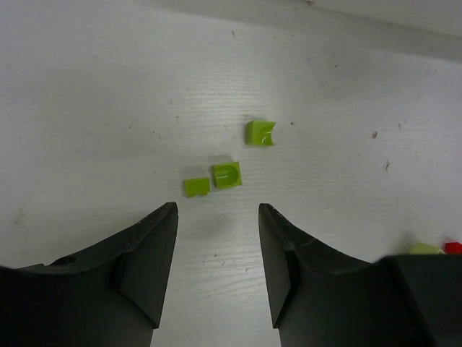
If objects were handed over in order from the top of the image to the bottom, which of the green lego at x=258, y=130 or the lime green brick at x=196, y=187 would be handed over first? the green lego
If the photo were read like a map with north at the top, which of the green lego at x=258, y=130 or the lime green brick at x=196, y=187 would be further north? the green lego
